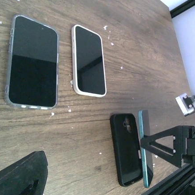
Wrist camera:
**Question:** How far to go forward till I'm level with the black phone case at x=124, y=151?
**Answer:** Approx. 0.221 m

